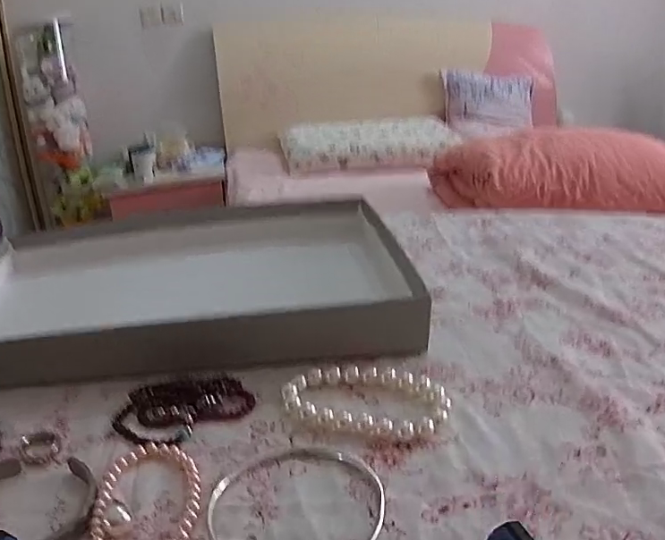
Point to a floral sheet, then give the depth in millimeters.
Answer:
(571, 419), 245 millimeters

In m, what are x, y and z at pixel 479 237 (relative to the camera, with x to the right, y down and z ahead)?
(0.129, -0.032, 0.478)

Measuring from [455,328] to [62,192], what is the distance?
209.0 cm

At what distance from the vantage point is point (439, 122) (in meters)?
2.20

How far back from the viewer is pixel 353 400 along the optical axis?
0.27 meters

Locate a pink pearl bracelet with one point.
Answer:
[146,522]

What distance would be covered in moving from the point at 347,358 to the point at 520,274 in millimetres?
176

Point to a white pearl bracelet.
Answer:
(365, 406)

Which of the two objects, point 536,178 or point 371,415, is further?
point 536,178

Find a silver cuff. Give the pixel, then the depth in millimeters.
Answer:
(29, 509), 193 millimeters

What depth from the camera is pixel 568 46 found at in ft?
7.72

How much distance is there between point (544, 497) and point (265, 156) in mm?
2060

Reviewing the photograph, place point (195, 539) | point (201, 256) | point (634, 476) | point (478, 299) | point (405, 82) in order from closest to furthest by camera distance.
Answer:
point (195, 539) < point (634, 476) < point (478, 299) < point (201, 256) < point (405, 82)

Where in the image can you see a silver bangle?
[298,518]

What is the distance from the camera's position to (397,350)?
0.980ft

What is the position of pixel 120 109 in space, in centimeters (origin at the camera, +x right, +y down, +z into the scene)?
(-86.1, -70.9, 215.1)

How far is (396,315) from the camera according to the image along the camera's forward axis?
0.29 m

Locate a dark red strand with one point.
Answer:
[186,406]

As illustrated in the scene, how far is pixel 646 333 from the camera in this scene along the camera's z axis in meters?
0.32

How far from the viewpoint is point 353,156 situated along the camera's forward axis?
1.88 metres

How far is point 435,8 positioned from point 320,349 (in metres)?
2.32

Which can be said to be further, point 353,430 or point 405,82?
point 405,82

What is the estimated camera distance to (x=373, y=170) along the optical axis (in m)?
1.89
